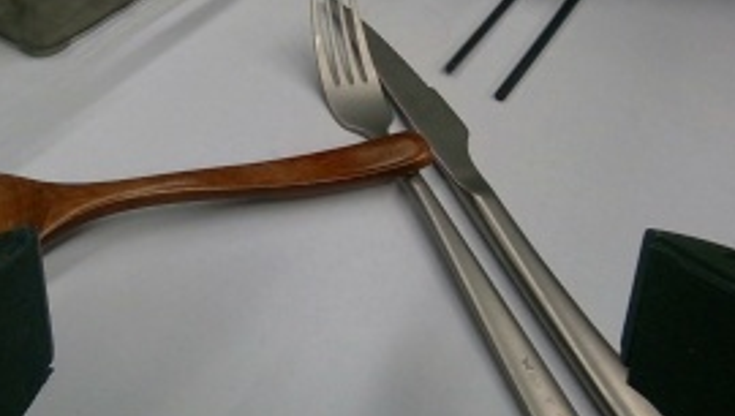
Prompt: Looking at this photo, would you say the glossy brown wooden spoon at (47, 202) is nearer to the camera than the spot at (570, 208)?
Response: yes

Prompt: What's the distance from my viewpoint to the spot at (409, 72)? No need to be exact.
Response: approximately 24 cm

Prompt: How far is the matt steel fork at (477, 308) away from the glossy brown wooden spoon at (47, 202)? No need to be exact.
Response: approximately 12 cm

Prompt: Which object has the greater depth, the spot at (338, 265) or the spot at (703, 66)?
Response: the spot at (703, 66)

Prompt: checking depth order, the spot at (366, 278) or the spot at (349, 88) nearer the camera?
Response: the spot at (366, 278)

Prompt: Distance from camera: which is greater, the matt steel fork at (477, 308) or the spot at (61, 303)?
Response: the matt steel fork at (477, 308)

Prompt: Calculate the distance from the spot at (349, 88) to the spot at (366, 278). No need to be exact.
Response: approximately 8 cm

